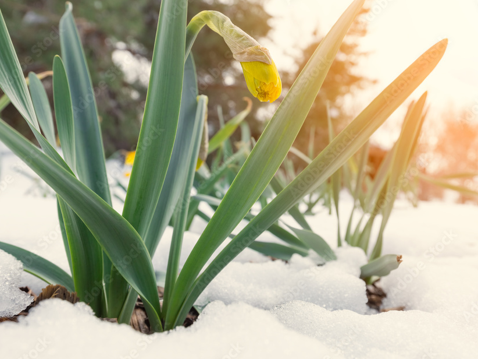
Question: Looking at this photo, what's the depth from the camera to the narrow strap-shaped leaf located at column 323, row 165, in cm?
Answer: 28.2 centimetres.

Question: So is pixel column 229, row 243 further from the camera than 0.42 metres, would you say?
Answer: No.

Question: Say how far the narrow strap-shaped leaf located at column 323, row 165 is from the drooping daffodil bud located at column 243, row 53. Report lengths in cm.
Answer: 9.1 centimetres.

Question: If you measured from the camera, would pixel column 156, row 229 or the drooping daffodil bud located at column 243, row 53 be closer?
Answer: The drooping daffodil bud located at column 243, row 53.

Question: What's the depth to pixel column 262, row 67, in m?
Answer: 0.261 metres.

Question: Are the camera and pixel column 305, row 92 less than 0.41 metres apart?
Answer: Yes.

